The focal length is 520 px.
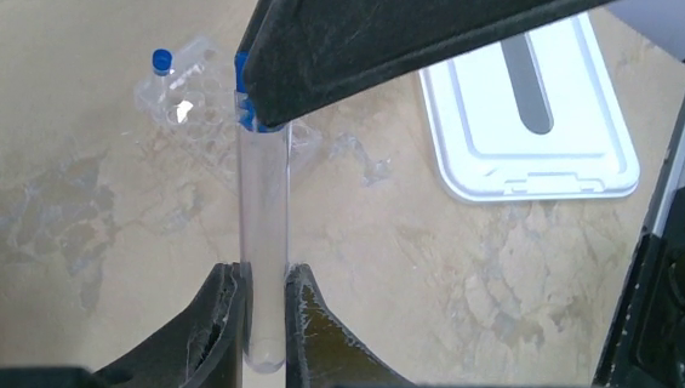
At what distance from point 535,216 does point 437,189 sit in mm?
98

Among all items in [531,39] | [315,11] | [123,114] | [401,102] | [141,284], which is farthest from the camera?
[531,39]

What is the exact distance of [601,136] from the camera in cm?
53.0

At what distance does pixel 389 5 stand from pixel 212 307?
69mm

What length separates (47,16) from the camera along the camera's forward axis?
41.1 cm

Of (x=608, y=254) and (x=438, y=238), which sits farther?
(x=608, y=254)

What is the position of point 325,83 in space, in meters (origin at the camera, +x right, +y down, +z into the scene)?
(-0.004, -0.021, 0.101)

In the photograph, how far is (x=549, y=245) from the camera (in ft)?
1.593

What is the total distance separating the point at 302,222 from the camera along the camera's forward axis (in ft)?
1.377

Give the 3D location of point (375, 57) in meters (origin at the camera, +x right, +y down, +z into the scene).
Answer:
(0.006, -0.026, 0.100)

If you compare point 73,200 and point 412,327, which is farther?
point 412,327

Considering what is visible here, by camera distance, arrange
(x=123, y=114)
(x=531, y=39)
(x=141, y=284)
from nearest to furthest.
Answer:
(x=141, y=284) → (x=123, y=114) → (x=531, y=39)

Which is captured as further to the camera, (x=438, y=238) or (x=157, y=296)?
(x=438, y=238)

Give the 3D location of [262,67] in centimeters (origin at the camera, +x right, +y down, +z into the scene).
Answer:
(-1.5, -2.4, 9.8)

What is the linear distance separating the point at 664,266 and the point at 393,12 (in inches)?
19.75

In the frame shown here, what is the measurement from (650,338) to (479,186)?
19.5 centimetres

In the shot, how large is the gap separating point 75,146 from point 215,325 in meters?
0.347

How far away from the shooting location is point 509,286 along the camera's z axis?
458 mm

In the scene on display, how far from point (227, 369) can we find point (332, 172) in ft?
1.175

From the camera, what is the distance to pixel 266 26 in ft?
0.316

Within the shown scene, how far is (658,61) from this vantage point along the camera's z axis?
0.616m

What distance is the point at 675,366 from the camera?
18.38 inches

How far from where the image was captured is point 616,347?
1.513 feet
